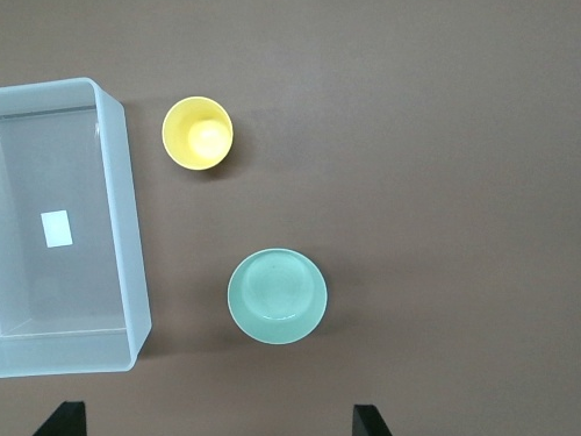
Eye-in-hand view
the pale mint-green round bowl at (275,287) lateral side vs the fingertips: right
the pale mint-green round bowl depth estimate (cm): 59.2
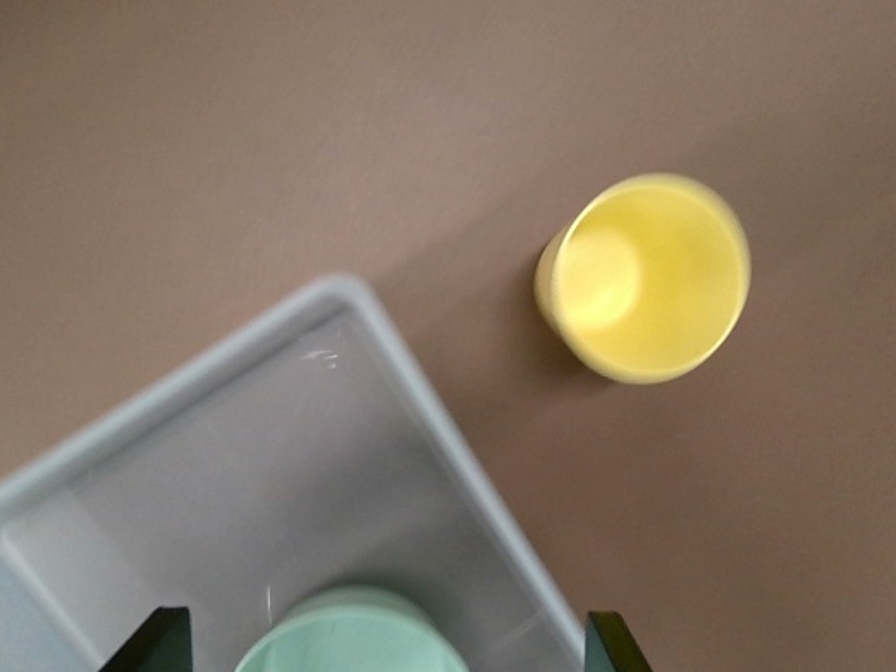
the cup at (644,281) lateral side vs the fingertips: right
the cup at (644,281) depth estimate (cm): 33.2
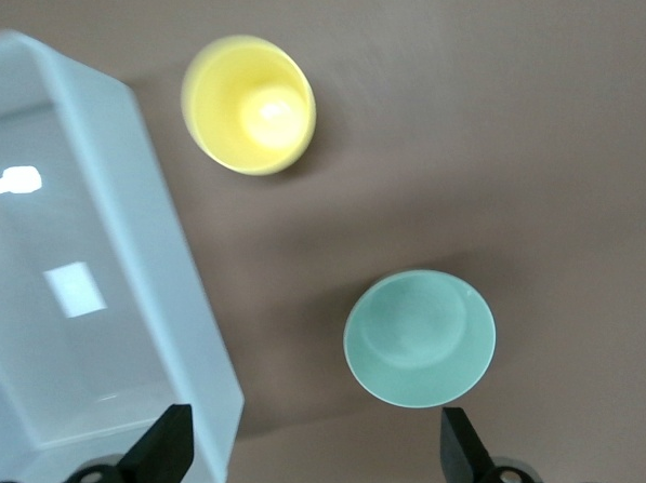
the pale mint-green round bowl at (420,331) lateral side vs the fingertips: right
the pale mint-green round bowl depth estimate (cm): 38.1
